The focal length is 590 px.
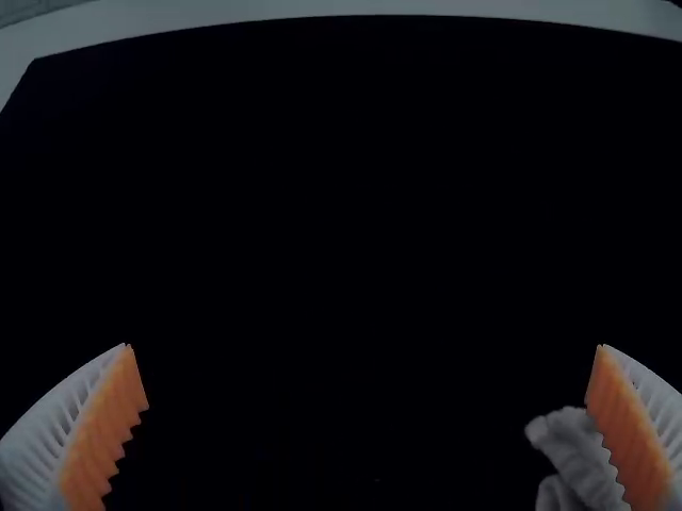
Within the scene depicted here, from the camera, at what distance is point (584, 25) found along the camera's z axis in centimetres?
74.6

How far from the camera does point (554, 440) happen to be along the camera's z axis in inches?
11.09

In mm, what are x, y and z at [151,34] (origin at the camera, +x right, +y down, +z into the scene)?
(-262, -276, 602)

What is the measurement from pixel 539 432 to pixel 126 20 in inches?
27.59

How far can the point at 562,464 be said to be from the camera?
272 mm

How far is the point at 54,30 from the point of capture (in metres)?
0.666

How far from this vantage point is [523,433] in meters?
0.286

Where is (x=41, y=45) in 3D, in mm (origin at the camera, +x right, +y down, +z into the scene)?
(-460, -307, 631)

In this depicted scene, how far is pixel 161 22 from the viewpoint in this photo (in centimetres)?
64.7

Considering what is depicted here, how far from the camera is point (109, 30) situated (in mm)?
642

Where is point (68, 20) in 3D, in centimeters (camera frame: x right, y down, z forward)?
(-45.4, -36.8, 68.8)

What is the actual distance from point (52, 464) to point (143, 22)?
28.03 inches

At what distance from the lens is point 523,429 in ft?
0.946

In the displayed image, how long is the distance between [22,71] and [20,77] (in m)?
0.019

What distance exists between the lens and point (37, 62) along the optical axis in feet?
1.854
